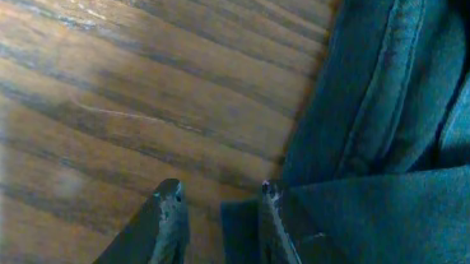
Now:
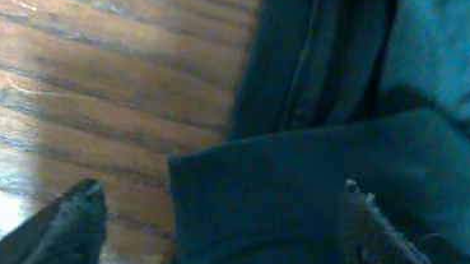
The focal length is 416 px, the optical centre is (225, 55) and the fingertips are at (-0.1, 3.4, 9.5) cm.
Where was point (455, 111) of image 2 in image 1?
out of view
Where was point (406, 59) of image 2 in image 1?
out of view
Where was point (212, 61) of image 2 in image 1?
[283, 91]
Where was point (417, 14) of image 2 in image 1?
out of view
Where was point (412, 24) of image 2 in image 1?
out of view
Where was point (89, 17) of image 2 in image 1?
[161, 32]
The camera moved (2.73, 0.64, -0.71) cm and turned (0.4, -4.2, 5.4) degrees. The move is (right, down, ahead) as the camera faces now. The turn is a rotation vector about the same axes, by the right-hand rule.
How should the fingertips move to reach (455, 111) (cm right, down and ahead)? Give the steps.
Match in image 1: out of view, so can't triangulate
Depth by eye ≈ 11.2 cm
Right of the camera = (x − centre x) × depth / focal length = (455 − 225) × 11.2 / 416 = 6.2 cm
Down from the camera = (y − centre y) × depth / focal length = (111 − 55) × 11.2 / 416 = 1.5 cm
From the fingertips = (right, down, depth) − fingertips = (6.2, 1.5, 11.2) − (-0.1, 3.4, 9.5) = (6.3, -1.9, 1.7) cm
Between the fingers? no
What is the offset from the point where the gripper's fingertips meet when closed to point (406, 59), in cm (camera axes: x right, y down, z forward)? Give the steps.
Match in image 1: out of view, so can't triangulate
Depth by eye ≈ 10.9 cm
Right of the camera = (x − centre x) × depth / focal length = (406 − 225) × 10.9 / 416 = 4.7 cm
Down from the camera = (y − centre y) × depth / focal length = (59 − 55) × 10.9 / 416 = 0.1 cm
From the fingertips = (right, down, depth) − fingertips = (4.7, 0.1, 10.9) − (-0.1, 3.4, 9.5) = (4.8, -3.3, 1.4) cm
Between the fingers? no
